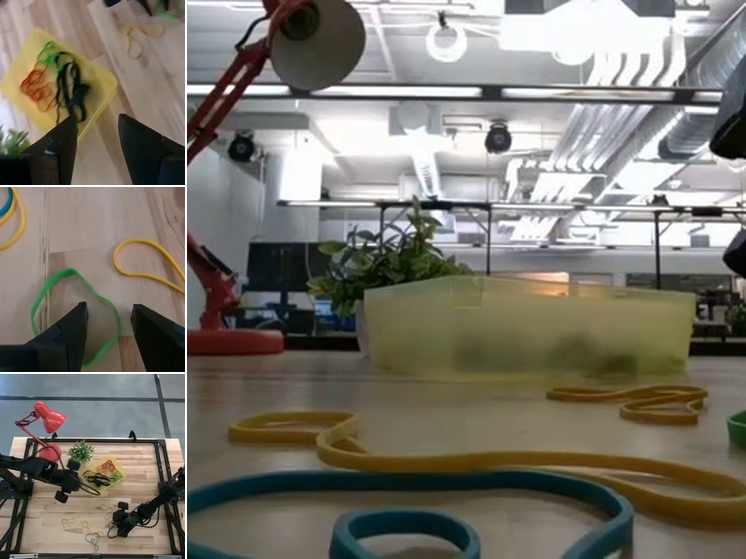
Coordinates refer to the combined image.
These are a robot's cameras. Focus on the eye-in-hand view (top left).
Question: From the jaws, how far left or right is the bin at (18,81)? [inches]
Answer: Around 8.2 inches left.

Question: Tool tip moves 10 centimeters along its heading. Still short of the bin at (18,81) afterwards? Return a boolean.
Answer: True

